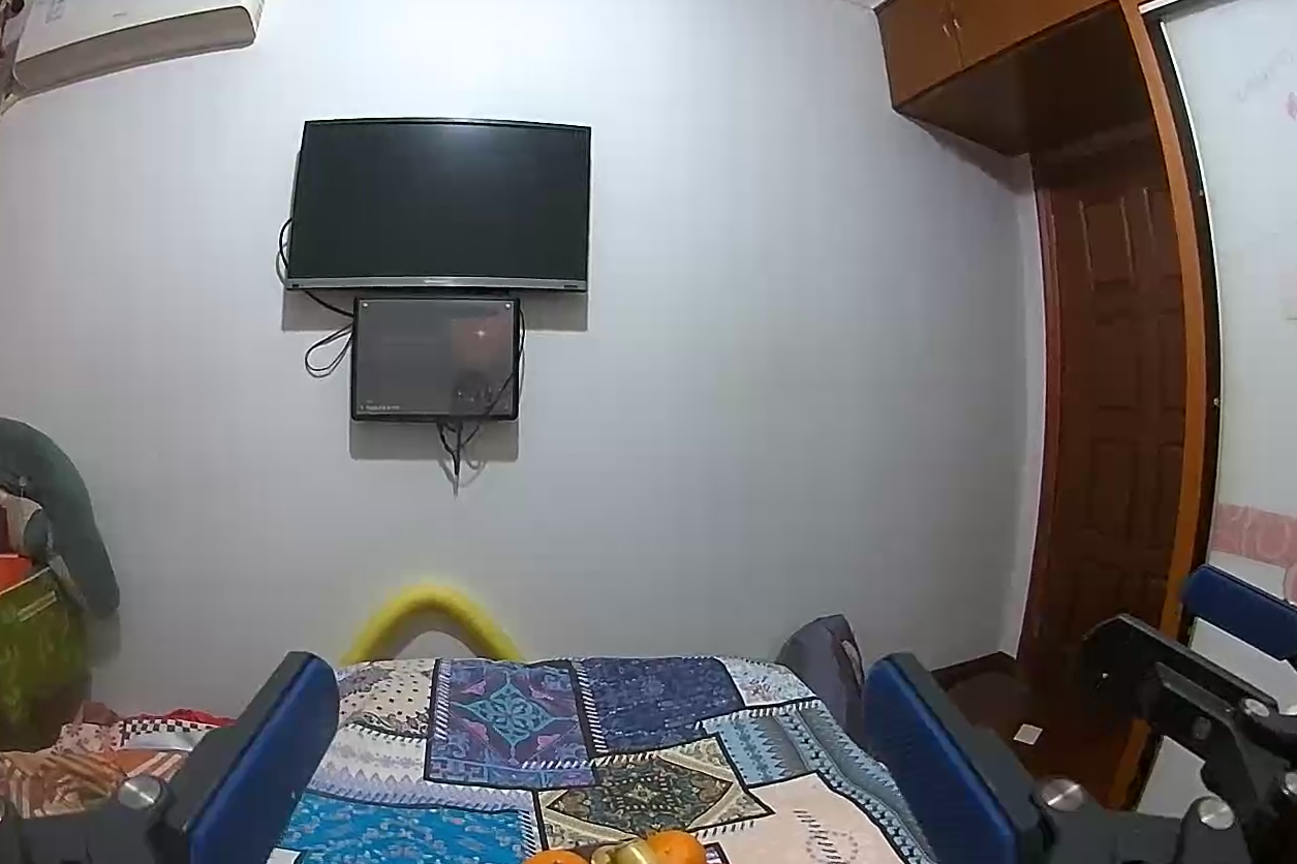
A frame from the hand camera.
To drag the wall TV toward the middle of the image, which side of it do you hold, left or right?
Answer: right
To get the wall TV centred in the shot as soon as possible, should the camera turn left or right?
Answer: left
